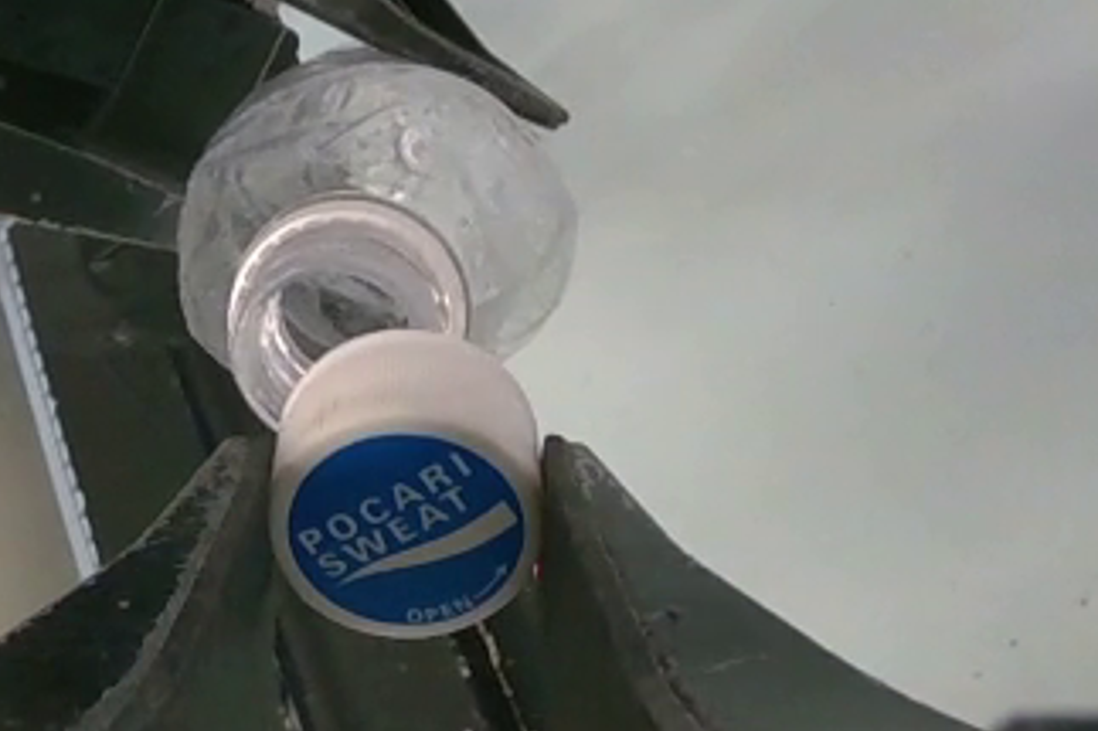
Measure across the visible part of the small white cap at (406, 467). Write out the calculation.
Real size ≈ 3.2 cm
Edge pixels: (406, 331), (406, 637)
Apparent size = 637 − 331 = 306 px
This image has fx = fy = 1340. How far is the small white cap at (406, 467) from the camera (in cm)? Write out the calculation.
Depth = focal length × real size / apparent size = 1340 × 3.2 / 306 = 14.0 cm
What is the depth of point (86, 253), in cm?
54.4
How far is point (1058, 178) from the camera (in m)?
0.378
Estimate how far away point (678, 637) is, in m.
0.087
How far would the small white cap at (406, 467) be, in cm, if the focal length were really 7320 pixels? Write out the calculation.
Depth = focal length × real size / apparent size = 7320 × 3.2 / 306 = 76.5 cm
